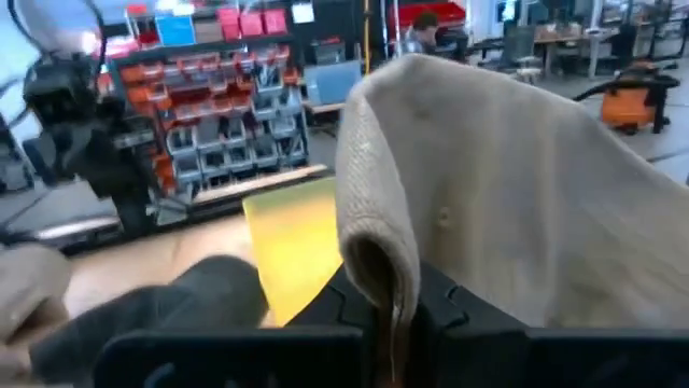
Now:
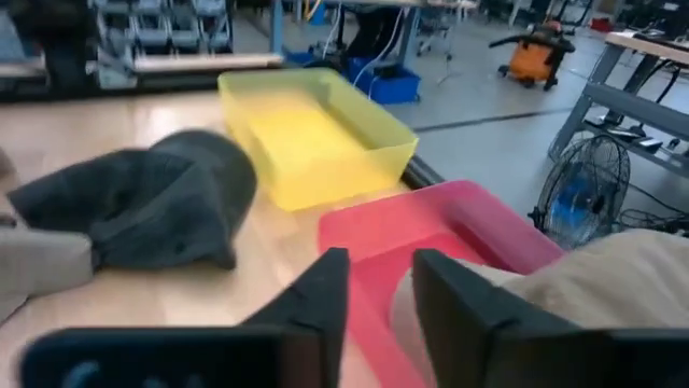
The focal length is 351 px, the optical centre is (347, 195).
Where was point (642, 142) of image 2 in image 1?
out of view
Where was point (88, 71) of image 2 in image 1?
[148, 213]
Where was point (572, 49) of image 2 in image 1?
[674, 83]
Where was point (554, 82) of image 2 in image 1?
[665, 121]
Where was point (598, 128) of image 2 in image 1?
out of view
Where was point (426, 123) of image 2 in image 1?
hidden
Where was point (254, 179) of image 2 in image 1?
[265, 301]
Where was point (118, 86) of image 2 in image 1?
[172, 221]
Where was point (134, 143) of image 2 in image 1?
[169, 275]
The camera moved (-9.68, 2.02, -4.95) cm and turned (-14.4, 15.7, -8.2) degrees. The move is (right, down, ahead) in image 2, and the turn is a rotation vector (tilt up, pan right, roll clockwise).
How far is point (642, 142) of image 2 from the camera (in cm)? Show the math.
Same point in image 1: out of view, so can't triangulate
Depth ≈ 221.6 cm
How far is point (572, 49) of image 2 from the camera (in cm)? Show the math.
Same point in image 1: (674, 83)
Lens distortion: small
Corrected for the turn = (674, 83) rotated by (14.4, -15.7, 8.2) degrees = (564, 48)
Shift in x = 564 − 572 = -8 px, too small to triangulate
Depth ≈ 371.7 cm
